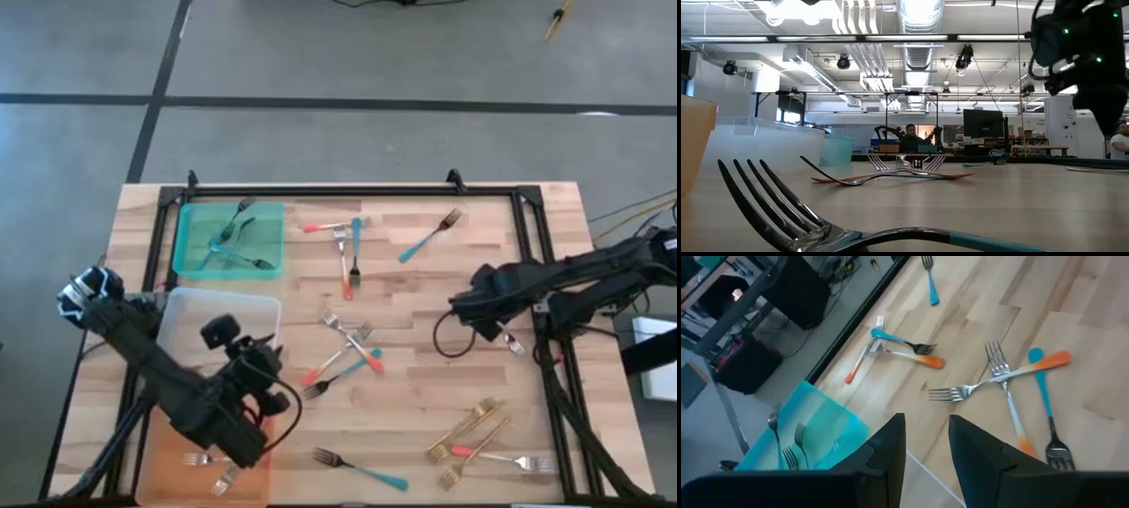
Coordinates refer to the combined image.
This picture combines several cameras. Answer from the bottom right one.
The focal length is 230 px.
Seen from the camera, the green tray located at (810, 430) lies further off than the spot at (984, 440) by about 396 millimeters.
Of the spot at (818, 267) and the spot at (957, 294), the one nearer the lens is the spot at (957, 294).
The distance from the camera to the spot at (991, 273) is 458 millimeters.
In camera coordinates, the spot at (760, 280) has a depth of 2215 millimeters.
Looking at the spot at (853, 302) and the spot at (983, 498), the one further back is the spot at (853, 302).
